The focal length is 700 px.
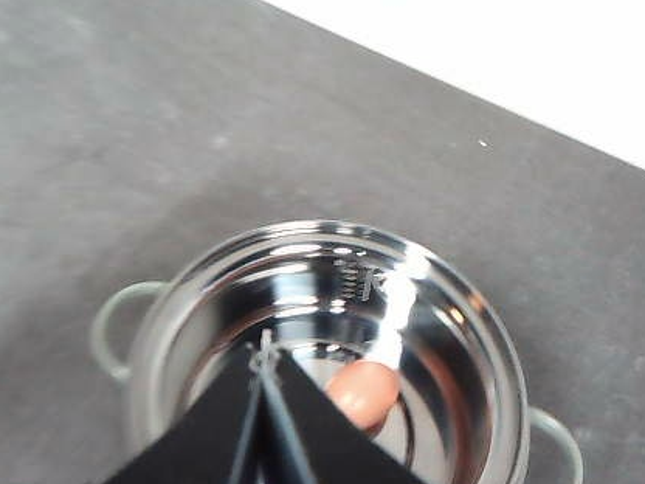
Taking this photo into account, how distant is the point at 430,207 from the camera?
0.661 meters

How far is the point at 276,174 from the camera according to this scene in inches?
26.61

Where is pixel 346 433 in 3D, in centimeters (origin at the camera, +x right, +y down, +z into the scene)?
(0.3, 2.6, 9.7)

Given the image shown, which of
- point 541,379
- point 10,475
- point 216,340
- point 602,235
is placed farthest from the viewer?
point 602,235

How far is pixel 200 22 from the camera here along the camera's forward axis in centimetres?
79.3

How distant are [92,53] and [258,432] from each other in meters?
0.733

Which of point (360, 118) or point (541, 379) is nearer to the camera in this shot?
point (541, 379)

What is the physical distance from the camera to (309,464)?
8.8cm

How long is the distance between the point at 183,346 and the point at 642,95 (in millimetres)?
457

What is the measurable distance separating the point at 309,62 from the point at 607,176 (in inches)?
12.68

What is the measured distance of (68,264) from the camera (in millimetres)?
614

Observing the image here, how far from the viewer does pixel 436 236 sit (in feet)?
2.107

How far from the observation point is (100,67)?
0.748m

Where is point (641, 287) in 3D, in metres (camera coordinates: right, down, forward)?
(0.270, 0.039, 0.622)

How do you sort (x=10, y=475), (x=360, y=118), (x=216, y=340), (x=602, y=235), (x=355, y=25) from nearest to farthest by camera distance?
(x=216, y=340), (x=10, y=475), (x=602, y=235), (x=360, y=118), (x=355, y=25)

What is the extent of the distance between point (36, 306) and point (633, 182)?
21.95 inches

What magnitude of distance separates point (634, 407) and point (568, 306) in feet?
0.303

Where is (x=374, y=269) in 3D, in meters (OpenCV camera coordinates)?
(0.034, 0.018, 0.469)

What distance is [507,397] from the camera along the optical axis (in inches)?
16.49

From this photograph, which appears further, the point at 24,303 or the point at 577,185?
the point at 577,185

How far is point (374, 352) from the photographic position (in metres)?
0.507

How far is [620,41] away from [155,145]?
432 mm

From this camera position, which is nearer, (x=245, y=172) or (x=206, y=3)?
(x=245, y=172)
